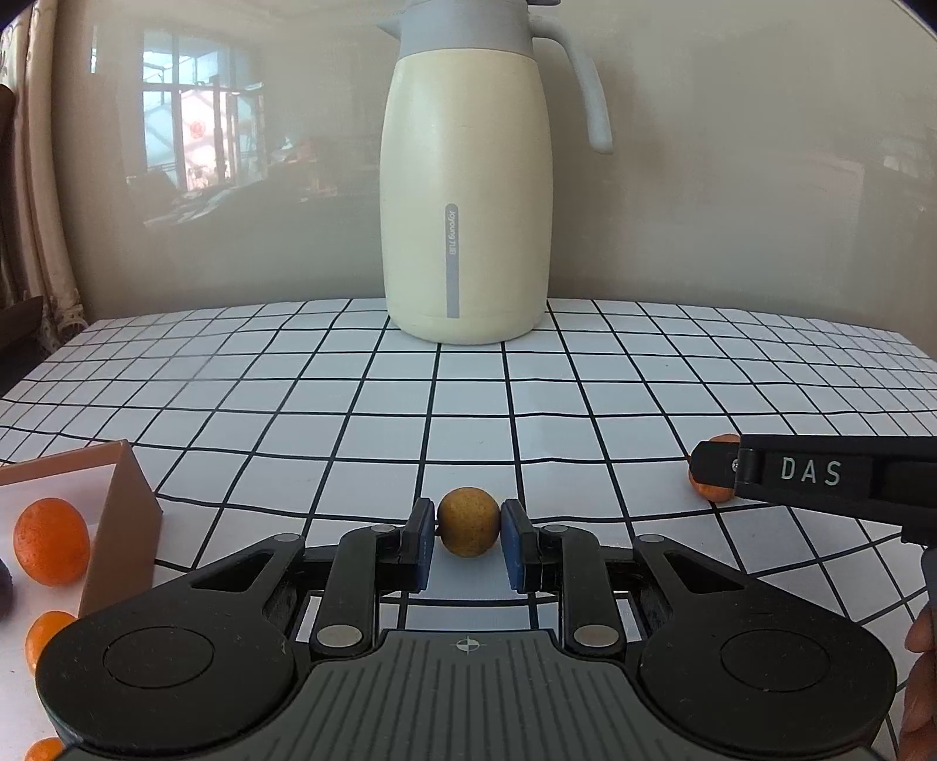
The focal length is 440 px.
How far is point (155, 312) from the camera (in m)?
0.44
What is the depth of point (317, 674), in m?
0.05
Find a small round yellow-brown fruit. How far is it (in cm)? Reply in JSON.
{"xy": [469, 521], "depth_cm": 13.8}
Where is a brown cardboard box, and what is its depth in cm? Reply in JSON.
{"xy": [120, 527], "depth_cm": 12.4}
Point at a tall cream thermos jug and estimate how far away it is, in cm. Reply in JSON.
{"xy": [469, 193], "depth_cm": 25.7}
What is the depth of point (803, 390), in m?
0.27
